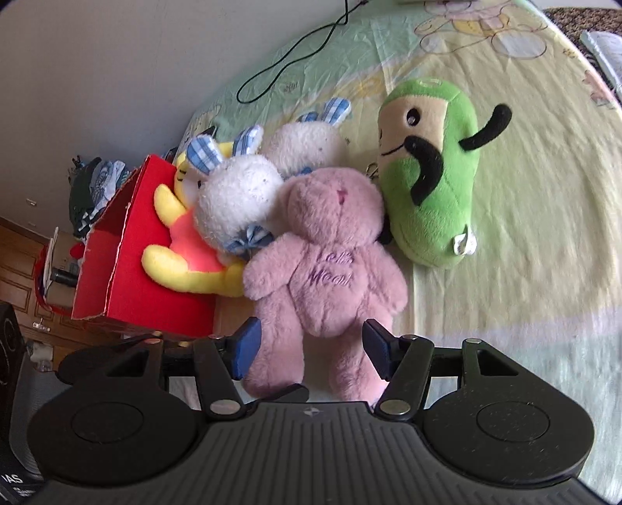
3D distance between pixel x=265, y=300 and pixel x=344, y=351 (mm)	54
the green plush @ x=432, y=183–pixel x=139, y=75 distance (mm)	772
